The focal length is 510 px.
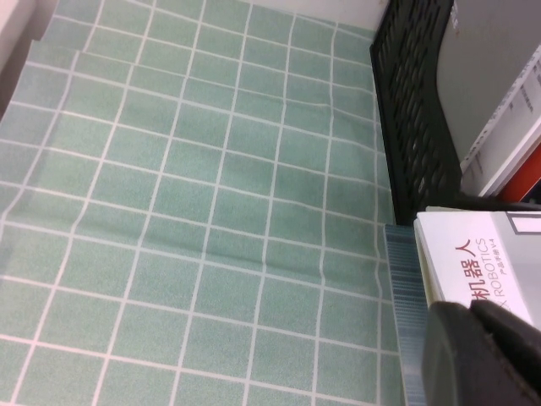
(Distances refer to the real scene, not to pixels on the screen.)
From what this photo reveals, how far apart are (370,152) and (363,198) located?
5.6 centimetres

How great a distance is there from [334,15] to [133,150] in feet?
0.966

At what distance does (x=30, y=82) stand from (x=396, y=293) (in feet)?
1.183

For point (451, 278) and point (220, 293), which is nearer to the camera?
point (451, 278)

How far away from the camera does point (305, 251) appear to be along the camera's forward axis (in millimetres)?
430

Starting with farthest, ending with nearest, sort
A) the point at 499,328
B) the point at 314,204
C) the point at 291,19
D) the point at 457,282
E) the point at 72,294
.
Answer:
the point at 291,19, the point at 314,204, the point at 72,294, the point at 457,282, the point at 499,328

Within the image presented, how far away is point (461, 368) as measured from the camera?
8.6cm

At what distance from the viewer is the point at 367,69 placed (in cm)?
57.6

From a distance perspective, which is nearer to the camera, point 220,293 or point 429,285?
point 429,285

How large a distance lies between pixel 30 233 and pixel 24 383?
10.9 centimetres

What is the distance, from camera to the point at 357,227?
0.457m

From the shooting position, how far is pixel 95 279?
0.379 m

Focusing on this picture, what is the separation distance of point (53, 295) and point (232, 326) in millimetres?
129

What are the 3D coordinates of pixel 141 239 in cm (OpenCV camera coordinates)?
(-10.2, 2.5, 40.1)

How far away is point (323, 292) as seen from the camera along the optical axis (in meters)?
0.411

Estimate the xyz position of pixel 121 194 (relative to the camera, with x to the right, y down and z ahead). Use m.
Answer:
(-0.123, -0.011, 0.421)

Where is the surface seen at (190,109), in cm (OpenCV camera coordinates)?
(-7.7, -9.3, 48.4)

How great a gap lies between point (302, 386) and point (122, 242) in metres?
0.173

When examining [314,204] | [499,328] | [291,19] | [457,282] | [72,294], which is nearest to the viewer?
[499,328]

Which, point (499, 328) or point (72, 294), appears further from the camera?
point (72, 294)

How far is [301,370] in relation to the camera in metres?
0.379

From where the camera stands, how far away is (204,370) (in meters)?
0.363

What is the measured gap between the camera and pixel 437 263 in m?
0.308
